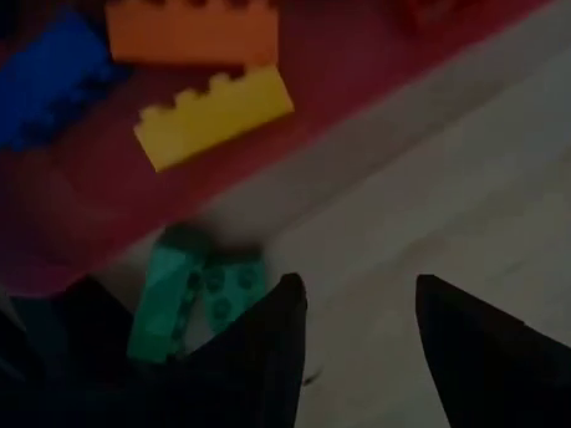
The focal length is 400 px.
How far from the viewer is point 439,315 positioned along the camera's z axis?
84 millimetres

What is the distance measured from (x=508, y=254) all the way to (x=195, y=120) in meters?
0.194

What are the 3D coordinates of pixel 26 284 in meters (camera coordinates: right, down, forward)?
(-0.111, 0.030, 0.184)

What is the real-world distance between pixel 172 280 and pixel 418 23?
17.0 cm

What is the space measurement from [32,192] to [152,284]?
7.5 cm

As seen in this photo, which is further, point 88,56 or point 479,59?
point 479,59

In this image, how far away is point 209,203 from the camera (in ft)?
0.735

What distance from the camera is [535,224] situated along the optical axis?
0.740ft

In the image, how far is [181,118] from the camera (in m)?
0.175

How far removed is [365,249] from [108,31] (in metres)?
0.162

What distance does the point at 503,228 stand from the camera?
0.744 feet

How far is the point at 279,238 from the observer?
23.0 cm

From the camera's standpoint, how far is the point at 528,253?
23.2 cm

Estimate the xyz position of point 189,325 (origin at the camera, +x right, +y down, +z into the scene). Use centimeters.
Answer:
(-5.6, 6.7, 24.6)

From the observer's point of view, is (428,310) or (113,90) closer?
(428,310)

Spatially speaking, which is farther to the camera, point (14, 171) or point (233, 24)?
point (14, 171)

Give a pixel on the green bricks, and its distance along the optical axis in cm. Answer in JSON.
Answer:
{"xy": [167, 293], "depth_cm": 21.1}

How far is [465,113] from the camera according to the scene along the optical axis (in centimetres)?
20.5
